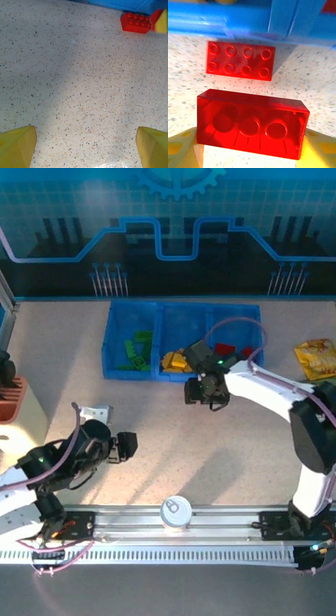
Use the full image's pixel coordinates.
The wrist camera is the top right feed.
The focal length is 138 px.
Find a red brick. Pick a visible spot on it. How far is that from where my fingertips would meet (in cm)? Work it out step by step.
Where the fingertips would meet: pixel (249, 136), depth ≈ 9.3 cm
Red brick: pixel (250, 122), depth ≈ 7.7 cm
Ahead = object depth − fingertip depth = 7.7 − 9.3 = -1.6 cm
Right of the fingertips ≈ 0.0 cm
Down from the fingertips ≈ -1.3 cm
Distance = √(ahead² + right² + down²) = √((-1.6)² + 0.0² + (-1.3)²) = 2.1 cm
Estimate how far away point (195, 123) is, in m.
0.162
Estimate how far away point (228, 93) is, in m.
0.090
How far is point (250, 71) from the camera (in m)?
0.123
